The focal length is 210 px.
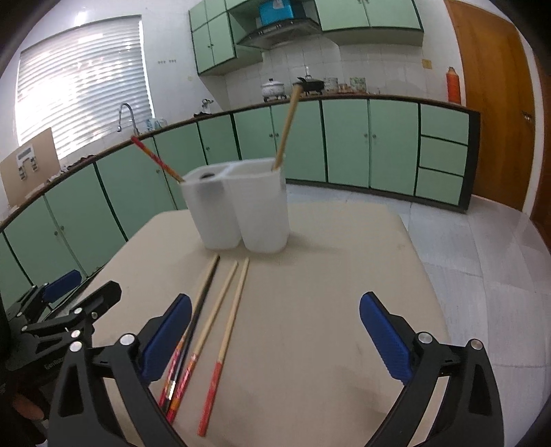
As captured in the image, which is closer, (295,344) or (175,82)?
(295,344)

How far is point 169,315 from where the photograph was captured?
0.081 meters

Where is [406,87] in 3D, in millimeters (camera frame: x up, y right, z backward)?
(1301, 1160, -1249)

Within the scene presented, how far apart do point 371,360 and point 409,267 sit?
141 millimetres

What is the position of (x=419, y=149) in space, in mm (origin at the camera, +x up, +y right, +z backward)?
(581, 987, -1119)

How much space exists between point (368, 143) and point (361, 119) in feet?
0.619

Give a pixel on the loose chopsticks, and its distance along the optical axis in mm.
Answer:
(230,322), 214 mm

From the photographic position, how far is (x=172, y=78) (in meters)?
1.634

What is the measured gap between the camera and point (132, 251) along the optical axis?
1.227 feet

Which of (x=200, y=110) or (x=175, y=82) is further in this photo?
(x=200, y=110)

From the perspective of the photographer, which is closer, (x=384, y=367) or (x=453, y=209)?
(x=384, y=367)

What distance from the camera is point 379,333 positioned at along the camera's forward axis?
0.079 metres

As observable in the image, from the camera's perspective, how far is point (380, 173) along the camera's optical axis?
140.2 centimetres

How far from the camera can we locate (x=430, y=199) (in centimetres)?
125.0

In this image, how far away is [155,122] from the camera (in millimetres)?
1659

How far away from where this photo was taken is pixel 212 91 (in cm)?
212.4

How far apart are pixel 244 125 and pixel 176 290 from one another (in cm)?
195.8

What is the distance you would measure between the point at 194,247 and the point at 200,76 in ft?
8.463
